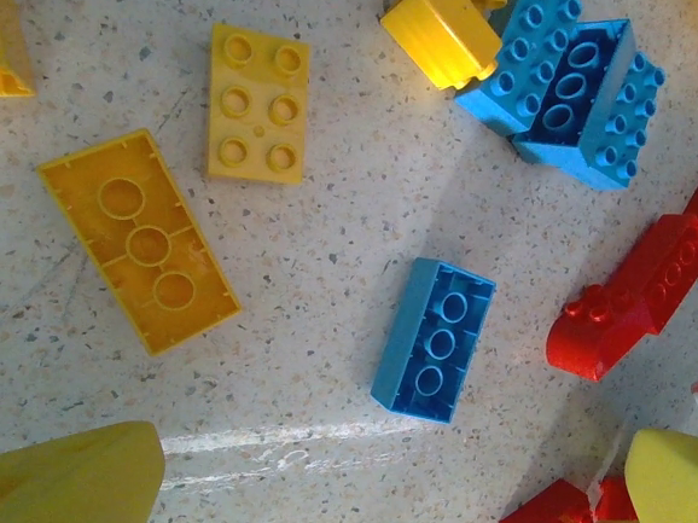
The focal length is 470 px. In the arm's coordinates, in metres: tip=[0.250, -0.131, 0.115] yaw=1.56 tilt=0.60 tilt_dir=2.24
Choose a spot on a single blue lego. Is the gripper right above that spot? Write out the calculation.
Single blue lego: pixel (434, 341)
Where the gripper would land: (270, 339)
Offset right in the picture ≈ 0.066 m
Offset up in the picture ≈ -0.004 m
Picture right, in the arm's axes = (cos(yaw), sin(yaw)) = (cos(1.56), sin(1.56)) = (0.011, 1.000)
Picture up, in the arm's axes = (-sin(yaw), cos(yaw)) = (-1.000, 0.011)
Move = offset right × picture right + offset up × picture up = 0.066 × (0.011, 1.000) + (-0.004) × (-1.000, 0.011) = (0.005, 0.066) m
Goal = tip + move = (0.250, -0.131) + (0.005, 0.066) = (0.255, -0.065) m
Length of the move = √(0.005² + 0.066²) = 0.066 m
Lined up (within 0.02 m)? 0.066 ≥ 0.02, so no
